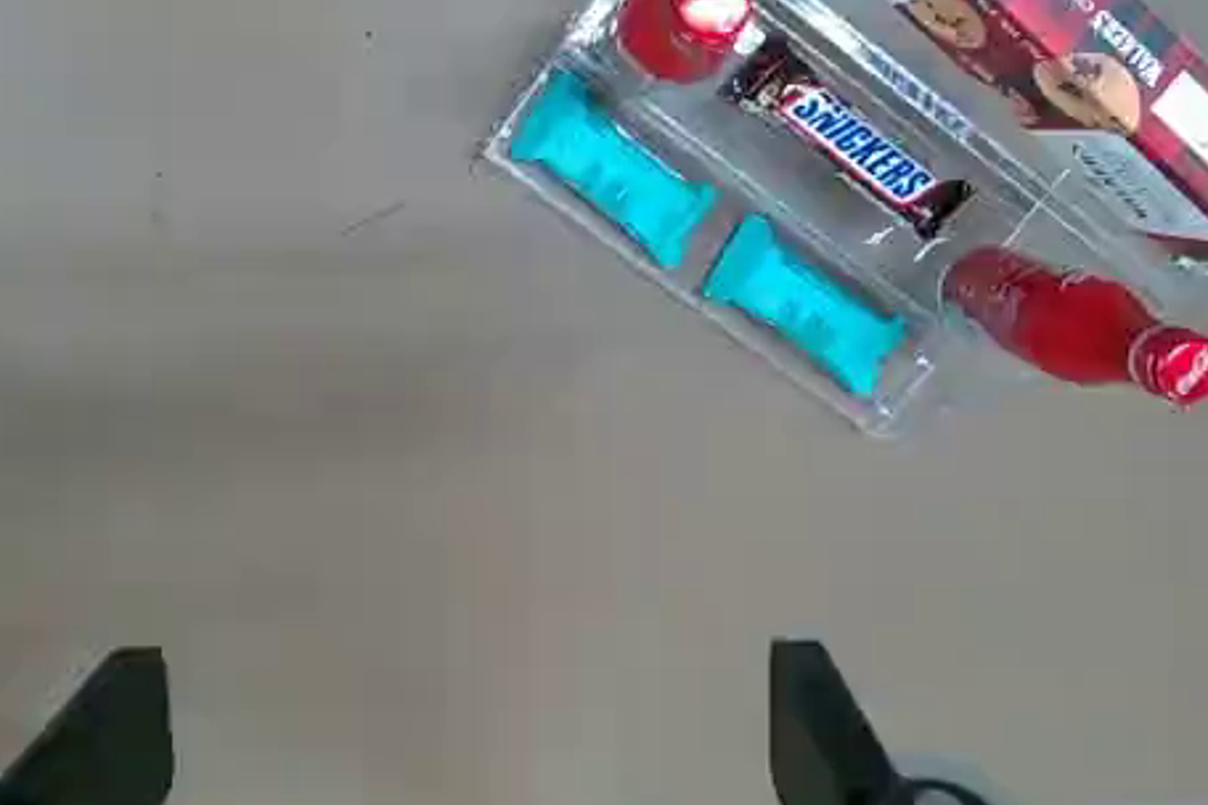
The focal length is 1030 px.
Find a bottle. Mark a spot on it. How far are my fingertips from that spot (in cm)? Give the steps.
Where the fingertips would meet: pixel (479, 649), depth ~ 15.6 cm
Bottle: pixel (1082, 327), depth ~ 44.5 cm
Ahead = object depth - fingertip depth = 44.5 - 15.6 = 28.9 cm
Right of the fingertips ~ 24.7 cm
Down from the fingertips ~ -3.9 cm
Total distance = sqrt(ahead**2 + right**2 + down**2) = sqrt(28.9**2 + 24.7**2 + (-3.9)**2) = 38.2 cm
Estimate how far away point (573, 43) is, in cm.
60.7
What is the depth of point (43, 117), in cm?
62.2
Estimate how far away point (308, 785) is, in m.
0.703
